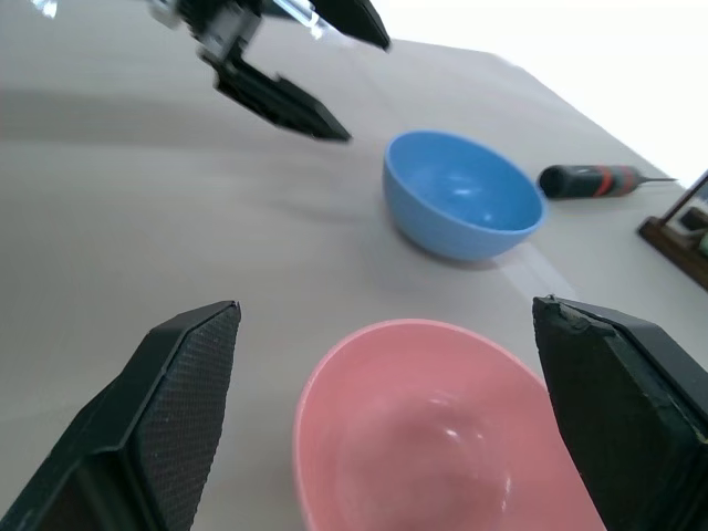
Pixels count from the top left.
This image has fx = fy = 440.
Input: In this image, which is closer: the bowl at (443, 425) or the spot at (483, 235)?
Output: bowl at (443, 425)
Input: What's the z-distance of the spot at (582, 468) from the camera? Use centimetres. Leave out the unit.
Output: 7.9
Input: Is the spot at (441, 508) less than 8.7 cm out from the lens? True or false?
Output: False.
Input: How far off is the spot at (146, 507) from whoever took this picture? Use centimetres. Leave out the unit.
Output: 6.0
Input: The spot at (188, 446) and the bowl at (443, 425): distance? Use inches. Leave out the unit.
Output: 7.4
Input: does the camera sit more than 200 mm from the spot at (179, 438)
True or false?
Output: False.
